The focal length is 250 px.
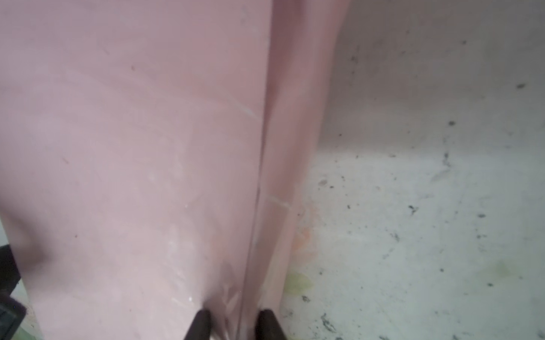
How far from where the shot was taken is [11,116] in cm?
7.9

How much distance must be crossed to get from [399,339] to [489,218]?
85 mm

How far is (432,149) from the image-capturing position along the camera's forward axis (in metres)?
0.128

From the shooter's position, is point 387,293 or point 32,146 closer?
point 32,146

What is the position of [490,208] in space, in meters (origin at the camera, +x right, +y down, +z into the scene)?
(0.097, 0.017, 0.130)

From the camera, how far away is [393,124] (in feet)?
0.419

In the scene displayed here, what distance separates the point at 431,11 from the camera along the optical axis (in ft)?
0.369

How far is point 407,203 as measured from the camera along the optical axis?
13.8 cm

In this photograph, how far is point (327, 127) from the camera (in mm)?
134

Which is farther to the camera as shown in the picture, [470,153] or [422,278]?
[422,278]

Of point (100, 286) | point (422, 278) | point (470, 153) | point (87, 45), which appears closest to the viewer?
point (87, 45)

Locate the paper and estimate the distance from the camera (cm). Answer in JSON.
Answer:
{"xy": [113, 117], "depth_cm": 7.4}

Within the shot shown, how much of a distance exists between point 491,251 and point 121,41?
0.175 m

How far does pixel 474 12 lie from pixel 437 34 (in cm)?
1.2

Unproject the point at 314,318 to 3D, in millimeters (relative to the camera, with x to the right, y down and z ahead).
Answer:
(27, 95, 174)

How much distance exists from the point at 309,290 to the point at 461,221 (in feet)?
0.292

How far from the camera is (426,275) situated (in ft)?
0.482

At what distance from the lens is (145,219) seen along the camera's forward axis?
0.279 feet
